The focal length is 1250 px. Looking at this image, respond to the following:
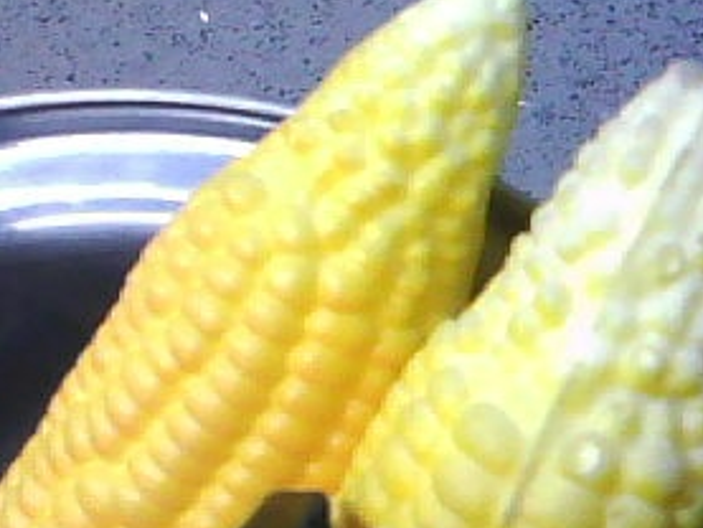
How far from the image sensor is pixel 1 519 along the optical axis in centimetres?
15.8

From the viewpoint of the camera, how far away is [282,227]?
137 mm

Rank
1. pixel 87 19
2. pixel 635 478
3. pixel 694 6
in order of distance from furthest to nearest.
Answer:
pixel 87 19
pixel 694 6
pixel 635 478

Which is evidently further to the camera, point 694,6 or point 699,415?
point 694,6

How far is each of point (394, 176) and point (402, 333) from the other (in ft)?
0.055

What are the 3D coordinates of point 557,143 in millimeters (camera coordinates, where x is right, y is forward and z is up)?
(54, 330, 32)

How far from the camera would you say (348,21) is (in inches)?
14.75

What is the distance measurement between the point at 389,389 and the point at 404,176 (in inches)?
0.91

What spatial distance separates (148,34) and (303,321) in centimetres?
27.6

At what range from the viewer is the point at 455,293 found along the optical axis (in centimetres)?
13.7

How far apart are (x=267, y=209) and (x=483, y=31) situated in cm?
3.0

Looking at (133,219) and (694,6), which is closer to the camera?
(133,219)

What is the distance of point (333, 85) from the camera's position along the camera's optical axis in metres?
0.142

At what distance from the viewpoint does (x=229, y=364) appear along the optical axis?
0.456 feet

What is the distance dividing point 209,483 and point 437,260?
0.035 metres

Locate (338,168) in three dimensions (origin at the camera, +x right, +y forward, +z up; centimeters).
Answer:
(-0.1, 13.6, 1.0)

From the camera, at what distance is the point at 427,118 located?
0.438ft

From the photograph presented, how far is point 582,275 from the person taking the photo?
0.356 ft

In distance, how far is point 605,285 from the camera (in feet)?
0.351

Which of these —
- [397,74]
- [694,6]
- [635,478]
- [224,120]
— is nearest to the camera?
[635,478]

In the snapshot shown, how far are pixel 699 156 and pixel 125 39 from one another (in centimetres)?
31.0

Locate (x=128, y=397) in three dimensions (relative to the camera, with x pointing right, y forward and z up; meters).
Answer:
(-0.025, 0.147, -0.015)

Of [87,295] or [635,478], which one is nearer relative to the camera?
[635,478]
